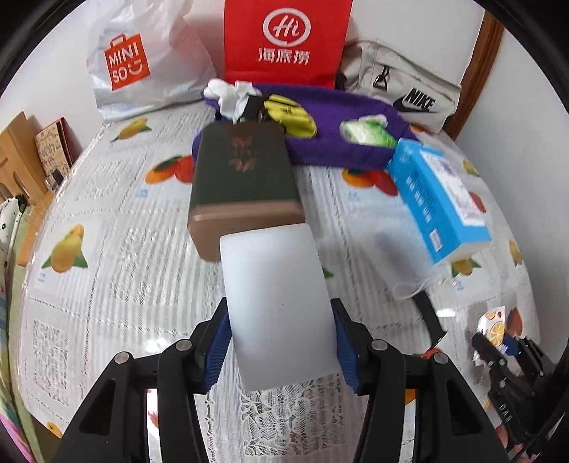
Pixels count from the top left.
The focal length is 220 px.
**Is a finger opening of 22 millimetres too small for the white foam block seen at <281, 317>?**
yes

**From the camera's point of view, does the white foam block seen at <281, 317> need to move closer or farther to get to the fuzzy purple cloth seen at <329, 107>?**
farther

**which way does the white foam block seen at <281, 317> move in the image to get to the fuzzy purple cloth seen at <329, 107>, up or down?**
up

